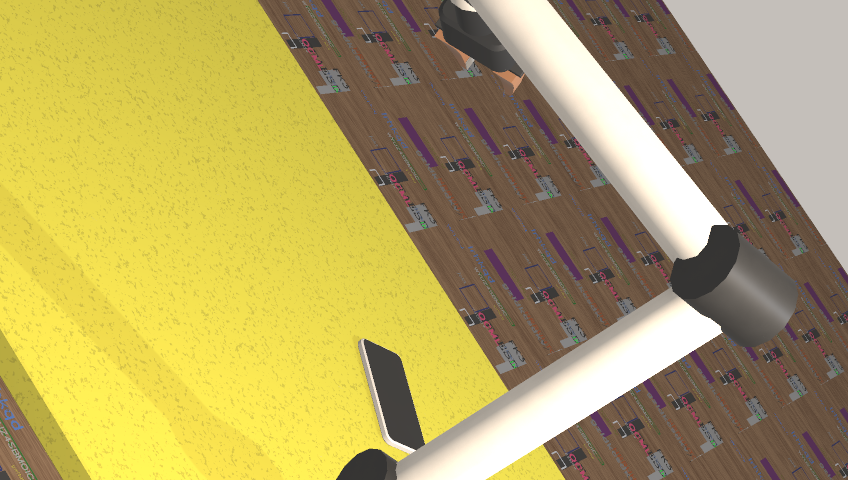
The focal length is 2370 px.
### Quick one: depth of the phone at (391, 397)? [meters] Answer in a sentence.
The phone at (391, 397) sits about 2.58 metres away.

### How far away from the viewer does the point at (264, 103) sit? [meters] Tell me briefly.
2.77 metres, roughly.

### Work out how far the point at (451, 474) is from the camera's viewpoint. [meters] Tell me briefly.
Depth: 2.20 metres.

